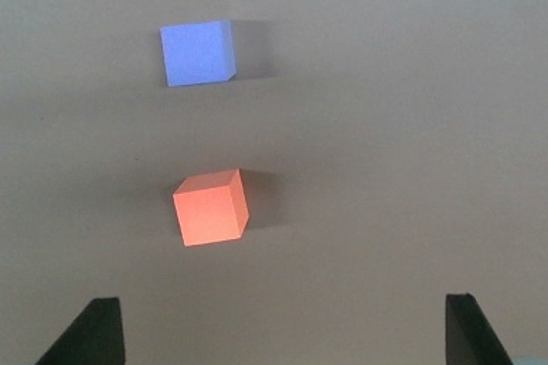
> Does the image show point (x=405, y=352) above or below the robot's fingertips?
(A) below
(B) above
A
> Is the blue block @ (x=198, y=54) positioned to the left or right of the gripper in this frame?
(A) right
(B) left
B
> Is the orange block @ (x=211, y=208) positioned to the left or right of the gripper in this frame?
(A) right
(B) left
B
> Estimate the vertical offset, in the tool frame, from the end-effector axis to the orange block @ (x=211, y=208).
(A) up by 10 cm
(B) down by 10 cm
B
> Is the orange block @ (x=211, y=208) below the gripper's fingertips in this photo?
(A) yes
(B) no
B
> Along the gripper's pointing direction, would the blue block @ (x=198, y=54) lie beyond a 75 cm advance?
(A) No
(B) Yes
A
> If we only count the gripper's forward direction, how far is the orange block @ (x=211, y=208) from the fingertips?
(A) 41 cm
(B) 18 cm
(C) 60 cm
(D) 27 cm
A
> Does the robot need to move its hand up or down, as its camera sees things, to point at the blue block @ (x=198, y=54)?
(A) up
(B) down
A
